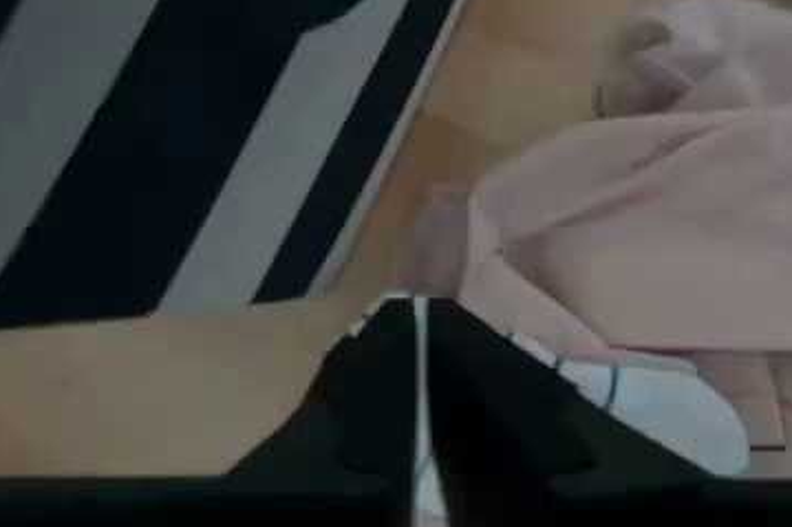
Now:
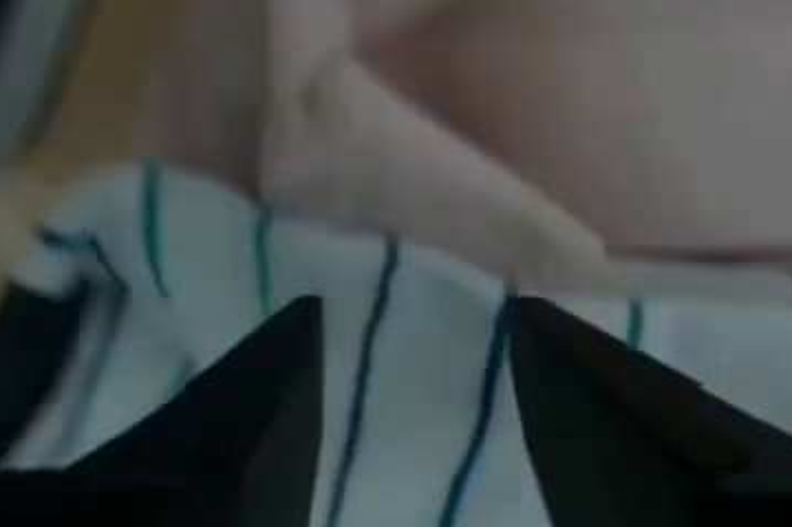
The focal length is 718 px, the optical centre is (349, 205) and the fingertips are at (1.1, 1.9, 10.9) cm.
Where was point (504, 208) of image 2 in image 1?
[559, 322]
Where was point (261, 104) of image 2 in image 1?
[457, 271]
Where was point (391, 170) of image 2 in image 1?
[509, 304]
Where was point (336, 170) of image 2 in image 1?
[484, 301]
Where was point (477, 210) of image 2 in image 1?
[545, 323]
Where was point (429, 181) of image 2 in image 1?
[525, 310]
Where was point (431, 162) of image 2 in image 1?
[527, 301]
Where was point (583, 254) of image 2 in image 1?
[594, 345]
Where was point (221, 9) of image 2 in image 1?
[440, 229]
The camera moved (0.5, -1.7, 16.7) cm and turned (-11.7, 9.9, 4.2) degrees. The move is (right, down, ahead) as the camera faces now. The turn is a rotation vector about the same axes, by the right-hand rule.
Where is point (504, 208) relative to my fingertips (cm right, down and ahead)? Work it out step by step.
Same point in image 1: (559, 322)
Lens distortion: small
Without the rotation = (559, 322) rotated by (11.7, -9.9, -4.2) degrees = (430, 162)
Parallax in x = 430 - 504 = -74 px
Pixels from centre = 430 - 349 = 81 px
Depth = (focal length * move right - pixels from centre * move ahead) / parallax = (718 * 0.5 - 81 * 16.7) / (-74) = (359 - 1352.7) / (-74) = -993.7 / (-74) = 13.4 cm
Right of the camera = (x - centre x) * depth / focal length = (504 - 349) * 13.4 / 718 = 2.9 cm
Down from the camera = (y - centre y) * depth / focal length = (208 - 205) * 13.4 / 718 = 0.1 cm
From the fingertips = (right, down, depth) - fingertips = (2.9, 0.1, 13.4) - (1.1, 1.9, 10.9) = (1.8, -1.8, 2.5) cm
Between the fingers? no
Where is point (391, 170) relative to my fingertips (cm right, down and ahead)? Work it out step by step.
Same point in image 1: (509, 304)
Lens distortion: small, but the point shifts too little to triangulate reliably
Depth by eye: about 13.1 cm
Right of the camera = (x - centre x) * depth / focal length = (391 - 349) * 13.1 / 718 = 0.8 cm
Down from the camera = (y - centre y) * depth / focal length = (170 - 205) * 13.1 / 718 = -0.6 cm
From the fingertips = (right, down, depth) - fingertips = (0.8, -0.6, 13.1) - (1.1, 1.9, 10.9) = (-0.3, -2.5, 2.2) cm
Between the fingers? no
